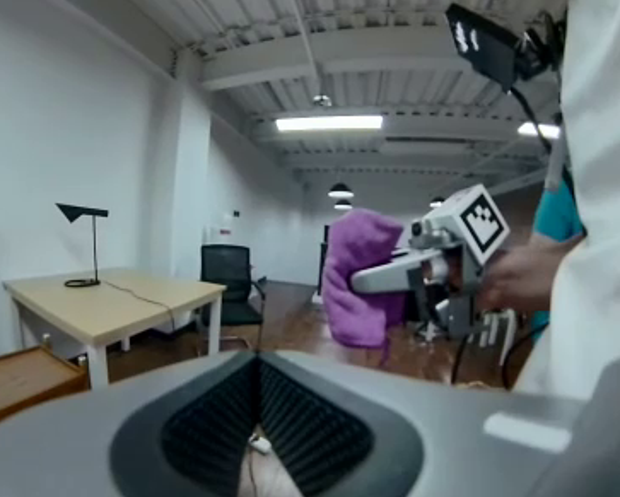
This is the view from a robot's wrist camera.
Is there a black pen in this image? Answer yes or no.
No
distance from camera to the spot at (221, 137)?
3.07 m
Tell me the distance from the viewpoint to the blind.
Not in view
